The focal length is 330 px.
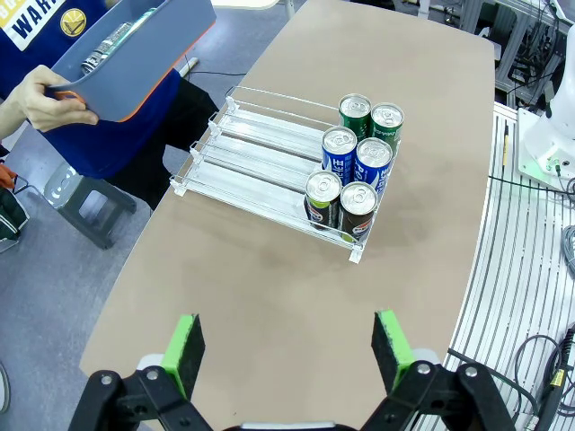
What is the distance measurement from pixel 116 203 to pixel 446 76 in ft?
5.32

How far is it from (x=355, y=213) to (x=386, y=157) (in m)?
0.09

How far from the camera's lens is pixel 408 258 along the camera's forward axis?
1.695 feet

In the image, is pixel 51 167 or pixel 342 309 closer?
pixel 342 309

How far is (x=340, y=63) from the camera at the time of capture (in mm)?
716

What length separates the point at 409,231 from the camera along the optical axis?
0.54 metres

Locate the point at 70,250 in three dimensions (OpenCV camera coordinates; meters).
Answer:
(-1.292, 0.198, 1.604)

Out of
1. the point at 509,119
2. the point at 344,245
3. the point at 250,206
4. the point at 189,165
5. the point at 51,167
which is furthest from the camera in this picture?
the point at 51,167

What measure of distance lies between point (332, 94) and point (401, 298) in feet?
1.48

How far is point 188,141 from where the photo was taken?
0.91m

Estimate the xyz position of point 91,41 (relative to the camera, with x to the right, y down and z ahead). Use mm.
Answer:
(-368, -328, 458)

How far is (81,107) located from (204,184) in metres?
0.28

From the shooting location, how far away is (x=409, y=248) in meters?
0.52

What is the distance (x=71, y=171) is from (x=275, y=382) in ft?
4.64

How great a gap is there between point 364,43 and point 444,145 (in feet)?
1.18

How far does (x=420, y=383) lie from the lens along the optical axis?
0.09m

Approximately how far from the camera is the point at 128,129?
2.199 ft

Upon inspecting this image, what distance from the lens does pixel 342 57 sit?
0.72 m

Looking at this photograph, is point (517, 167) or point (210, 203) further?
point (517, 167)

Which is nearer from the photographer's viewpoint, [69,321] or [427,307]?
[427,307]

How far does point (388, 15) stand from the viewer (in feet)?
2.59

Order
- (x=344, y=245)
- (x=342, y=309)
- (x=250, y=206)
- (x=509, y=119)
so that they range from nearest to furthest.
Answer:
(x=342, y=309), (x=344, y=245), (x=250, y=206), (x=509, y=119)

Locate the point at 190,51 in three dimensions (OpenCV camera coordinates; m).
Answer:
(-0.763, -1.287, 2.196)
